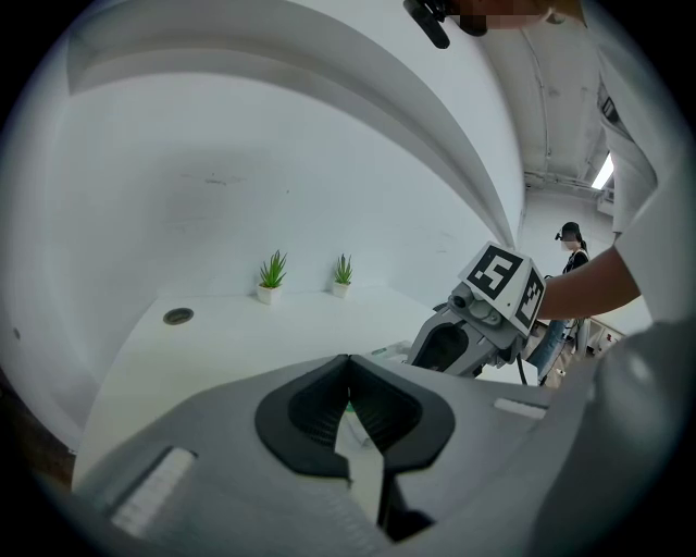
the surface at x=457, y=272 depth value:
119 cm
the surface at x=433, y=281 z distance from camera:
97 cm
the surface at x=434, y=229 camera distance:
80 cm
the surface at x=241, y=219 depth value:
35 cm
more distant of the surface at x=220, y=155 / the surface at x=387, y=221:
the surface at x=387, y=221
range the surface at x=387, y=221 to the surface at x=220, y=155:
56 cm
